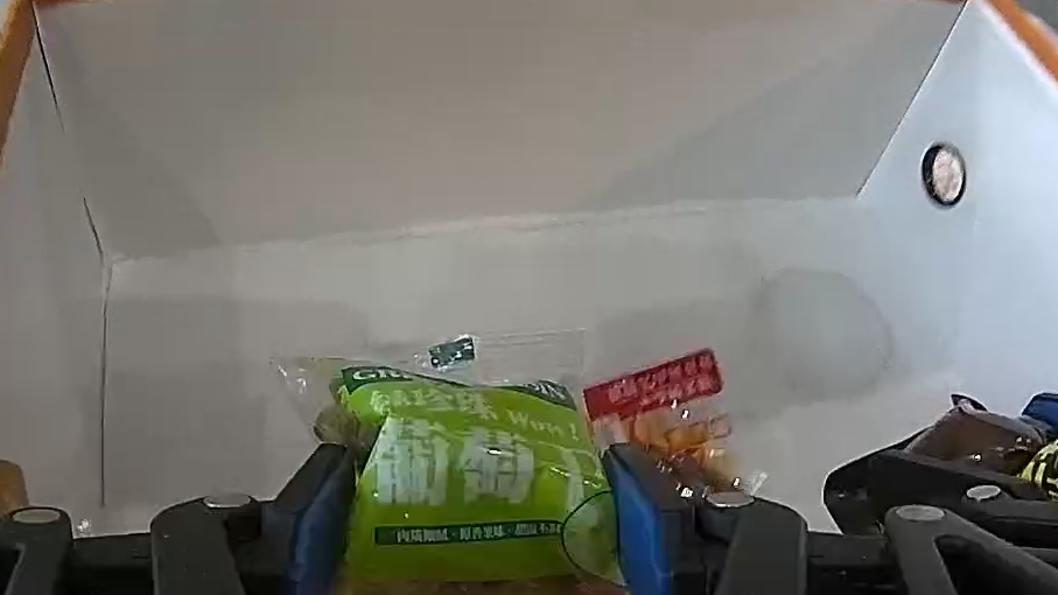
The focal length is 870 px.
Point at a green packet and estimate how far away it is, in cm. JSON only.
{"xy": [480, 481], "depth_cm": 12.9}
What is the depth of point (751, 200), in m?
0.322
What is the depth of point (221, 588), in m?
0.081
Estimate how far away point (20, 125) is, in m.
0.177
